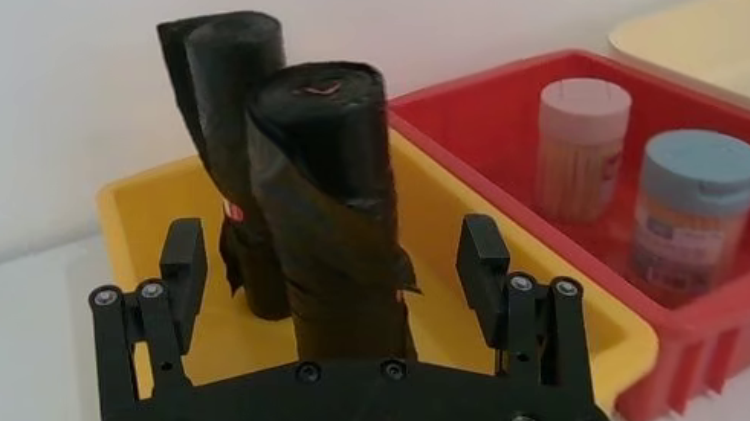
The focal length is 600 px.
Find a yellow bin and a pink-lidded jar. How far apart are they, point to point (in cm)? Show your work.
Yellow bin: pixel (232, 342), depth: about 31.6 cm
Pink-lidded jar: pixel (582, 118), depth: about 34.1 cm
Gap across the image: about 22.9 cm
Depth gap = 34.1 - 31.6 = 2.5 cm
Straight-line distance = sqrt(gap across the image^2 + depth gap^2) = sqrt(22.9^2 + 2.5^2) = 23.0 cm
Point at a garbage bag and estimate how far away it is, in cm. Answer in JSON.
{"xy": [318, 118], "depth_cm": 18.0}
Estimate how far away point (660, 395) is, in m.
0.25
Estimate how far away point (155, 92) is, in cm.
39.5
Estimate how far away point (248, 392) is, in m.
0.11
